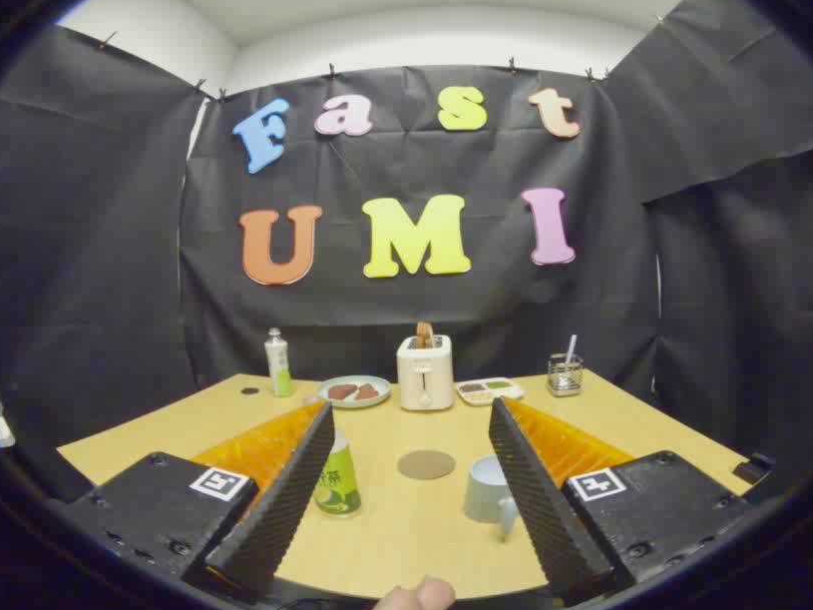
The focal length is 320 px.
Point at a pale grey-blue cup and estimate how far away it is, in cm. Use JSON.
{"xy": [488, 488], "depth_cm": 26.5}
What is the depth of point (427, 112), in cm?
109.6
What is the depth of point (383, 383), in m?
0.85
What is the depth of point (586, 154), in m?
1.03
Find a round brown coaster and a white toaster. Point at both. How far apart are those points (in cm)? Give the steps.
Round brown coaster: at (426, 464), depth ≈ 43.2 cm
White toaster: at (423, 371), depth ≈ 67.6 cm
Gap in the image plane ≈ 10.8 cm
Depth gap = 67.6 - 43.2 = 24.4 cm
Total distance = √(gap in the image plane² + depth gap²) = √(10.8² + 24.4²) = 26.7 cm
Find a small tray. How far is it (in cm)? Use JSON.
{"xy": [489, 390], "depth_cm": 75.4}
